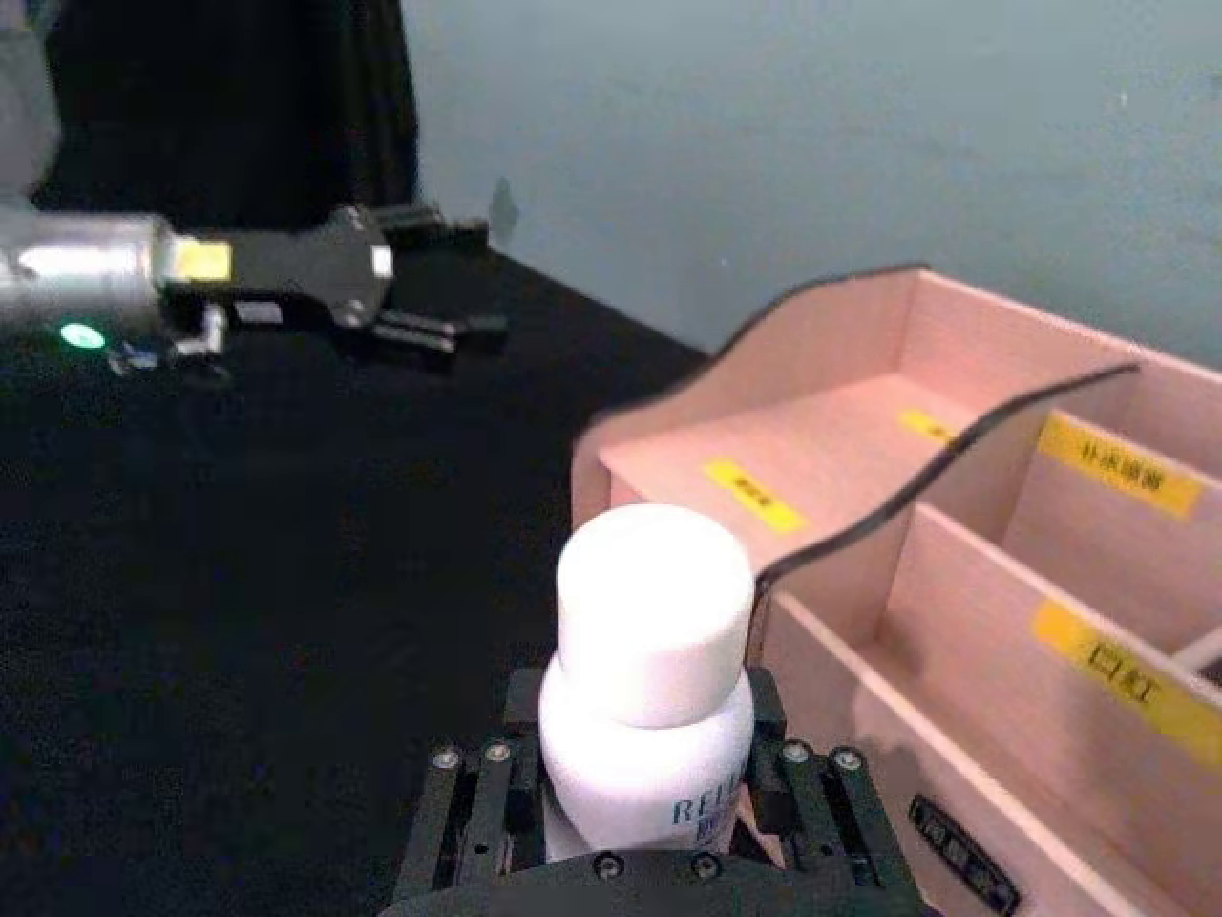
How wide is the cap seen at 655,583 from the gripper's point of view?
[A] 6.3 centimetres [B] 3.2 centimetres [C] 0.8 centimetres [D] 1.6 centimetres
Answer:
[B]
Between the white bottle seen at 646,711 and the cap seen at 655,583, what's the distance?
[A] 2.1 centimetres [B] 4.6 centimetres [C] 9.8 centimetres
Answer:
[A]
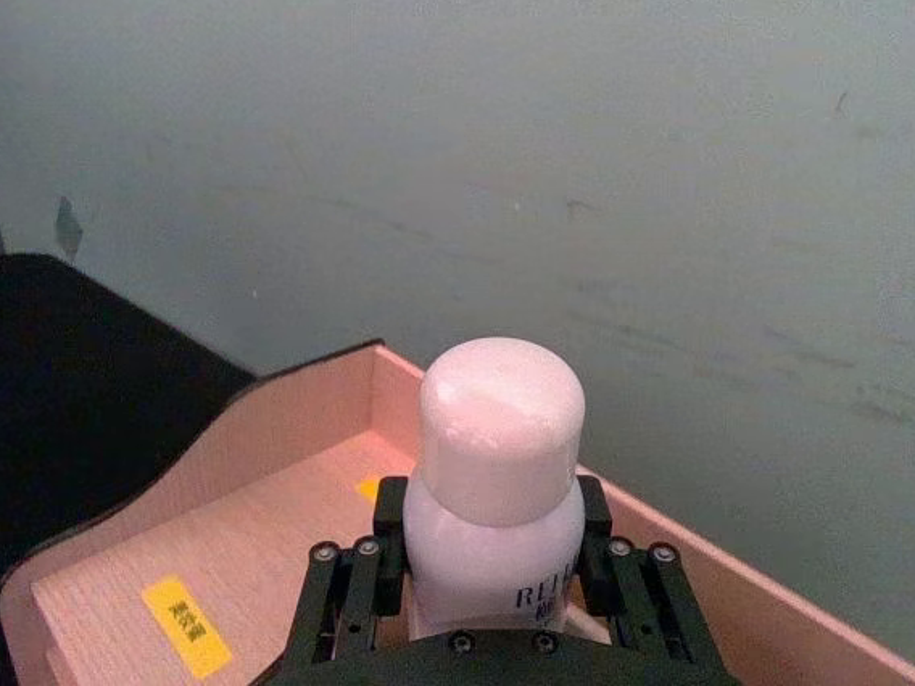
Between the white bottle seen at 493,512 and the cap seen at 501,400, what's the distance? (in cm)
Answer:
2.3 centimetres
